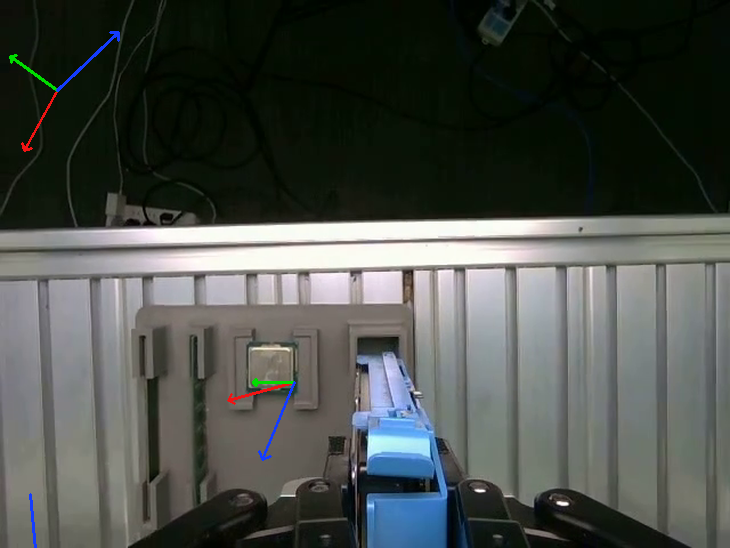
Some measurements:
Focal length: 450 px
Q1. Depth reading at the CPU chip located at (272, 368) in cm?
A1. ~32.4 cm

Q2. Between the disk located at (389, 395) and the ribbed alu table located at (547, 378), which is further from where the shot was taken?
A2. the ribbed alu table

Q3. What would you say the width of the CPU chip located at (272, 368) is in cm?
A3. ~3.5 cm

